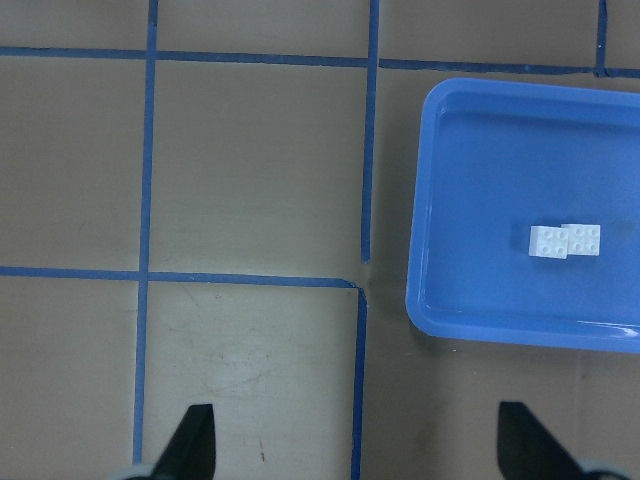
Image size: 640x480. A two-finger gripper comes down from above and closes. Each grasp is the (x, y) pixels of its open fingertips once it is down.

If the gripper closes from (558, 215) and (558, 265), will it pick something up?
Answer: Yes

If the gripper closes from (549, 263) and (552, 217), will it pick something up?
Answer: Yes

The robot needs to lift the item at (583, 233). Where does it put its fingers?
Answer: [[560, 266], [561, 215]]

